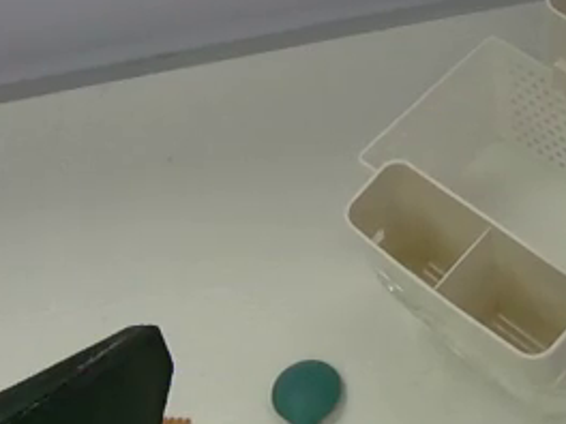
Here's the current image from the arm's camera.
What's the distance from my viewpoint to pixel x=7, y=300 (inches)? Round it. about 24 in
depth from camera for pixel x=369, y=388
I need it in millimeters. about 504 mm
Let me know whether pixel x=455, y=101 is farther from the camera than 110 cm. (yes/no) no
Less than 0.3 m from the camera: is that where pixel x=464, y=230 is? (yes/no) no
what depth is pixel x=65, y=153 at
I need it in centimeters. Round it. about 67 cm
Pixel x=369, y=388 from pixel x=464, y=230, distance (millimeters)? about 135 mm
